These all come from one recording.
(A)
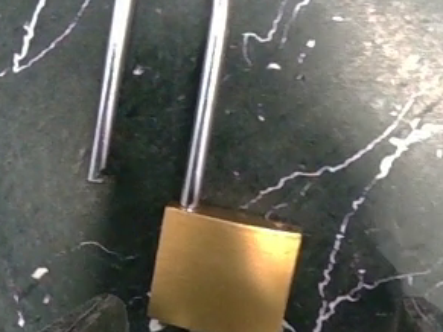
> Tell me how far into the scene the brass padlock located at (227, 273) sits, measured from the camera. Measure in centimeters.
Looks like 14.1 centimetres.
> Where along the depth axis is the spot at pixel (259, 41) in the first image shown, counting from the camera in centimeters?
It's 14.5 centimetres away.
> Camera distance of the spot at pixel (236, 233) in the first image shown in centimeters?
Somewhere near 14.0 centimetres.
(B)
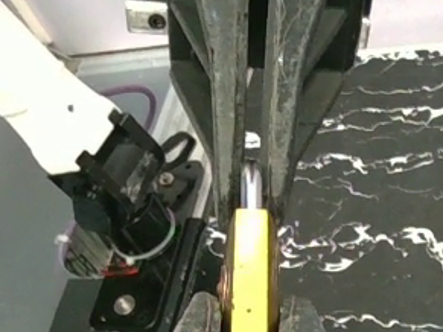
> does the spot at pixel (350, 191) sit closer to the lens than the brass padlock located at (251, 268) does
no
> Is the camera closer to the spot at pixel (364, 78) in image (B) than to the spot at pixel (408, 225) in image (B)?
no
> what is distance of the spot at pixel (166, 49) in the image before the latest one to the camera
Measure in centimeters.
It's about 14.7 centimetres away.
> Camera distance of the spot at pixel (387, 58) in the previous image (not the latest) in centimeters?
Looks like 14.3 centimetres.
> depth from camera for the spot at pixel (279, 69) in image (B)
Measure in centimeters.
The camera is 16.1 centimetres from the spot at pixel (279, 69) in image (B).
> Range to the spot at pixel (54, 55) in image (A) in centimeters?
About 15.0 centimetres from the camera.
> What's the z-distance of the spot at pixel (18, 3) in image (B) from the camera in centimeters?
87.8 centimetres or so.
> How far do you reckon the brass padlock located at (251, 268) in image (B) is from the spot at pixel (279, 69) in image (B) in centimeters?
Around 5.4 centimetres.
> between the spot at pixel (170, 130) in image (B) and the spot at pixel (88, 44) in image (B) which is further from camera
It would be the spot at pixel (88, 44) in image (B).
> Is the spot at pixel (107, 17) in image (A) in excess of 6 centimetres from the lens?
yes
